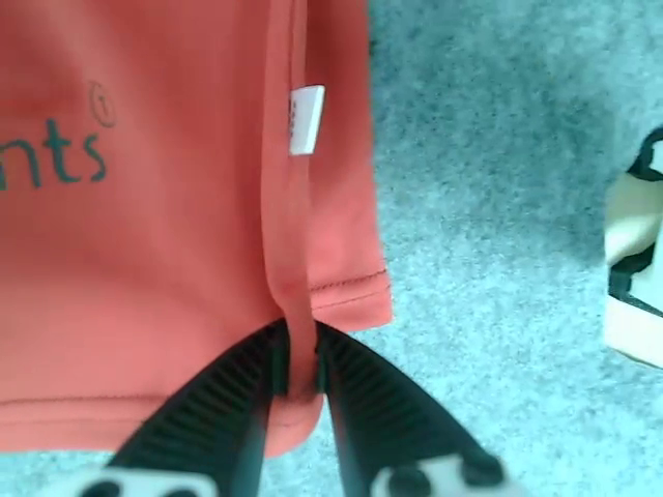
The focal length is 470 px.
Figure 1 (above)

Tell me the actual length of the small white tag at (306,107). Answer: 1.7 centimeters
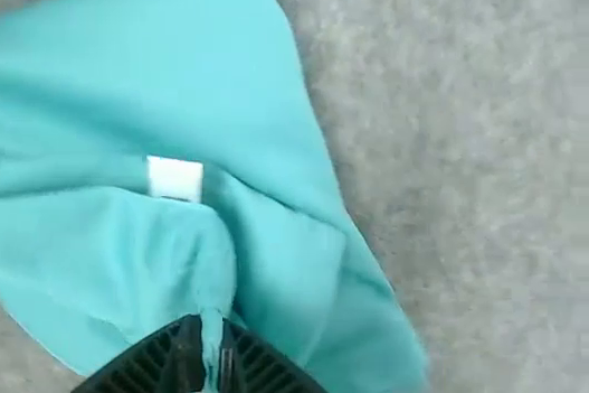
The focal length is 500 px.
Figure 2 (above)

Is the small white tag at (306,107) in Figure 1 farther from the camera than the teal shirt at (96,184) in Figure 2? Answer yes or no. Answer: no
